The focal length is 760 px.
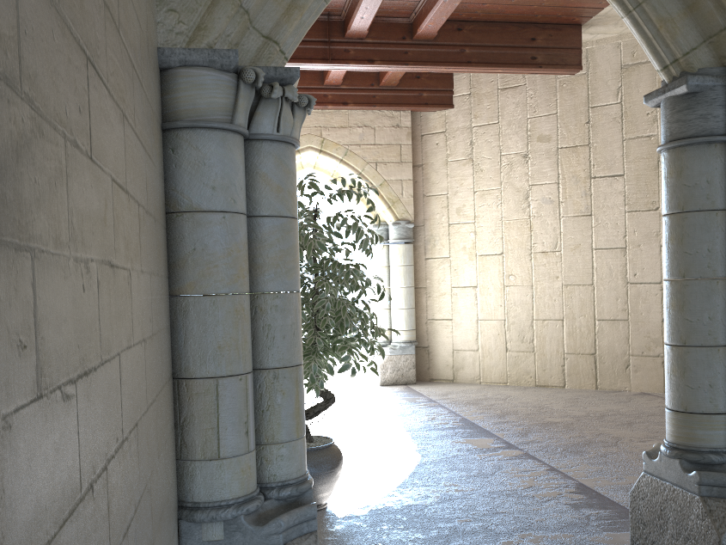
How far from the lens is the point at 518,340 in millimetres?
7763

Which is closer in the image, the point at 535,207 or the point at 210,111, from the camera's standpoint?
the point at 210,111

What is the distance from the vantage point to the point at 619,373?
282 inches

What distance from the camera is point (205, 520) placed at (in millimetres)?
2094

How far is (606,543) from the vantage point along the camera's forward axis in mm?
2996

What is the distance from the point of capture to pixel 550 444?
489cm

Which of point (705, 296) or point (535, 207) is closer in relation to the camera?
point (705, 296)

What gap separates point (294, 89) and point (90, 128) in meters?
1.35

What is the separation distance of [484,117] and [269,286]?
6105 millimetres

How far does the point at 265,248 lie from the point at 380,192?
594cm

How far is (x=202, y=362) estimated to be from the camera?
2121mm

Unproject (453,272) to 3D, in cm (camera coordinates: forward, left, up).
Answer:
(820, -97, -1)

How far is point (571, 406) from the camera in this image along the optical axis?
21.0ft

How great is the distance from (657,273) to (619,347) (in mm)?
776

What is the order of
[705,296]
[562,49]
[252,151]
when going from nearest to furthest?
[252,151], [705,296], [562,49]

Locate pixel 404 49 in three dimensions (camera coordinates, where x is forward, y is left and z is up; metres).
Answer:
(6.60, -0.35, 1.89)

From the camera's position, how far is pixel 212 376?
2125 millimetres

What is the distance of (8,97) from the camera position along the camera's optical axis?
646mm

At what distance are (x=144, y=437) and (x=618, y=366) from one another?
642 centimetres

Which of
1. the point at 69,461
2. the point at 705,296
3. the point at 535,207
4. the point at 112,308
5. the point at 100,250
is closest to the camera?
the point at 69,461

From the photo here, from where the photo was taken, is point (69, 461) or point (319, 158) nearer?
point (69, 461)

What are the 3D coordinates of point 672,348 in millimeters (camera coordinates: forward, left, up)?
(2669, -1096, -269)

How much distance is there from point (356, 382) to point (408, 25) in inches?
153
